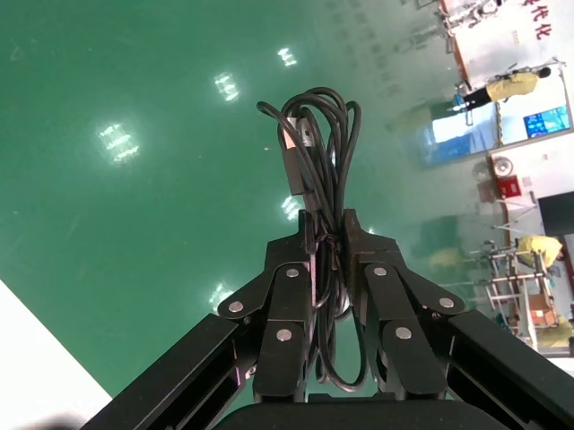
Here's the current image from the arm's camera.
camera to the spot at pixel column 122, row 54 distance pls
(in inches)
About 23.6 in from the camera.
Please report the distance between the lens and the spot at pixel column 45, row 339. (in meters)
0.430 m, roughly.
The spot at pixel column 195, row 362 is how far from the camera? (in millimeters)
Approximately 83 mm.
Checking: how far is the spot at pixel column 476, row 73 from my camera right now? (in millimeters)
It's about 4057 mm away.
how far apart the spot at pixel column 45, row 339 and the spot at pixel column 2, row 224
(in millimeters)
Close to 131 mm.
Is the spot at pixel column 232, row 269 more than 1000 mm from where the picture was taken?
no
